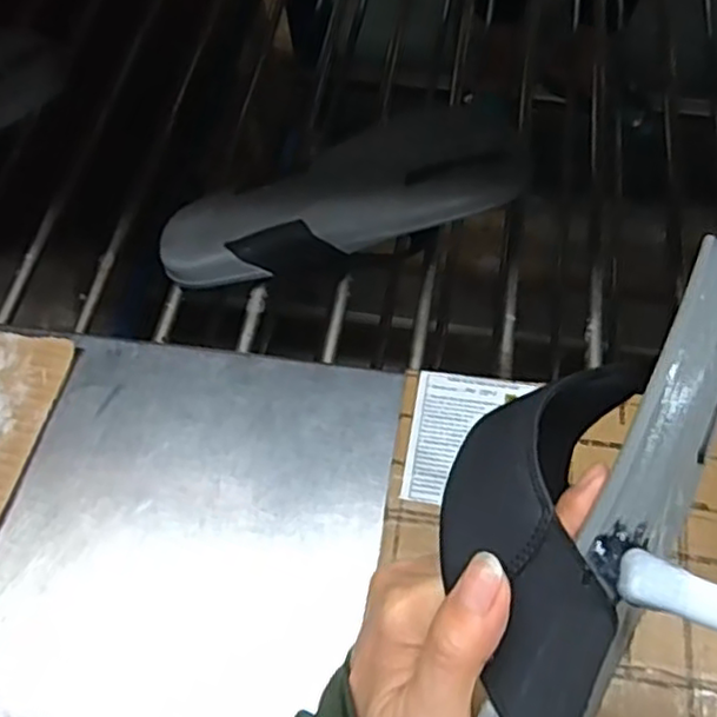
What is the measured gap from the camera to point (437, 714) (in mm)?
228

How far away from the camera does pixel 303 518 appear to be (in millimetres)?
453

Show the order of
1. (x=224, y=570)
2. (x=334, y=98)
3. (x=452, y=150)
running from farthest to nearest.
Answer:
(x=334, y=98) > (x=452, y=150) > (x=224, y=570)

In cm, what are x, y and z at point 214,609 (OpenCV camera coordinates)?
(-7.9, 13.8, 43.3)

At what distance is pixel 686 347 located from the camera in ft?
0.78

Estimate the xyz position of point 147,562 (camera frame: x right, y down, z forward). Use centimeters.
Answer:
(-12.1, 11.6, 44.9)

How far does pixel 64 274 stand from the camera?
2.474ft

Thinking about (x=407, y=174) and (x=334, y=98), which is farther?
(x=334, y=98)

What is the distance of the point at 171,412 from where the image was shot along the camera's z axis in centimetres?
49.5

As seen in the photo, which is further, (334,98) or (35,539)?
(334,98)

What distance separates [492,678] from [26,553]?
325 millimetres

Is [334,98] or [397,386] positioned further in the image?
[334,98]

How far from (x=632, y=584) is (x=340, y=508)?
25.1 centimetres

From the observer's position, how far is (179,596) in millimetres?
438

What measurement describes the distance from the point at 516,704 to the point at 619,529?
2.40 inches

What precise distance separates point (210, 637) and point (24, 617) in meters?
0.11

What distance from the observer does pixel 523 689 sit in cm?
23.4

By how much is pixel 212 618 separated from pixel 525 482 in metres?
0.26

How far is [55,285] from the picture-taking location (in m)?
0.75

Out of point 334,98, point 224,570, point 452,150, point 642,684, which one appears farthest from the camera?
point 334,98

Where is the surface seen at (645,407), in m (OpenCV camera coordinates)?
(0.091, 0.015, 0.236)

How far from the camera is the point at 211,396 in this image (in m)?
0.50

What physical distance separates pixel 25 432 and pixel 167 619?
15.5 cm
